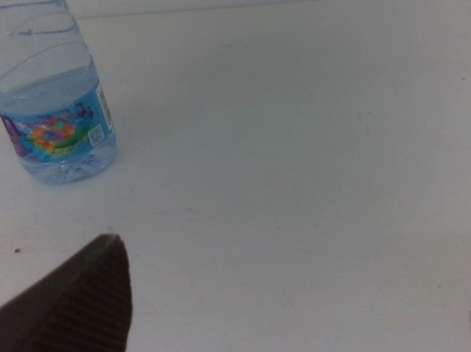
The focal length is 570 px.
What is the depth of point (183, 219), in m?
0.347
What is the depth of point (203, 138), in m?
0.417
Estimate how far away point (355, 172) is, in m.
0.372
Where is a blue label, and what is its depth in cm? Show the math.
Position in the image: (54, 136)
Edges: (12, 141), (110, 114)
Apparent size = sqrt((110 - 12)^2 + (141 - 114)^2) = 102 px
Physical size: about 6.3 cm
Distance from the camera = focal length * physical size / apparent size = 570 * 6.3 / 102 = 35.2 cm
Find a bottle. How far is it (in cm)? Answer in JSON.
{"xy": [40, 76], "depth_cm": 33.8}
